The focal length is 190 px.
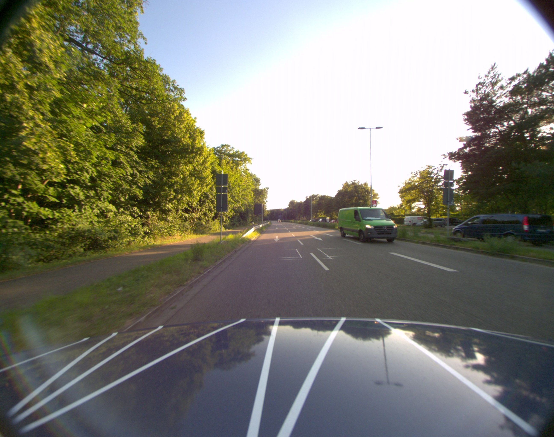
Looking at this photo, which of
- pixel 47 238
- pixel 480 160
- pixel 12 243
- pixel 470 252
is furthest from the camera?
pixel 480 160

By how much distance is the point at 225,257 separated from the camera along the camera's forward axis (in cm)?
828

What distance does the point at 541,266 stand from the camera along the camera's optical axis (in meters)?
5.86

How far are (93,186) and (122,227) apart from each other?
220cm

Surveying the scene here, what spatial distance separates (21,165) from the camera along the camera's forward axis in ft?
16.0

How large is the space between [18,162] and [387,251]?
43.2ft

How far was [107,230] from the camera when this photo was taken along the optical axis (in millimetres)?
9085

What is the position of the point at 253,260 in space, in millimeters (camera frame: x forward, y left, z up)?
(8115, 1023, -1668)

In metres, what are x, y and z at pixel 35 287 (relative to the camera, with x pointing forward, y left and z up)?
(4.68, 5.85, -1.61)

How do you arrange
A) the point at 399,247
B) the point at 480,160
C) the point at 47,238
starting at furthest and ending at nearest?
the point at 480,160 → the point at 399,247 → the point at 47,238

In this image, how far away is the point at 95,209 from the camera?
8.85m

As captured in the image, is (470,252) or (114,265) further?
(470,252)

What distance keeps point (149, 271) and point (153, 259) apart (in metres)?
2.86

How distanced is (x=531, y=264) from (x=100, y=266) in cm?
1412

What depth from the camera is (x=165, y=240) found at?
14046mm

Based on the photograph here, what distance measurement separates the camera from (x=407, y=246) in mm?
10849

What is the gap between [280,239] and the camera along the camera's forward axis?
53.9 feet

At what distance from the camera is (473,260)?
7.26 m

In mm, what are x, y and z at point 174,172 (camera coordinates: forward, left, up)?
(12347, 6569, 3041)

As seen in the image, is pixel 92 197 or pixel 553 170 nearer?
pixel 92 197

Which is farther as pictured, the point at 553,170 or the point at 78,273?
the point at 553,170

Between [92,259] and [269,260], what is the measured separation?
714cm

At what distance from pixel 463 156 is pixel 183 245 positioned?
23.4 meters
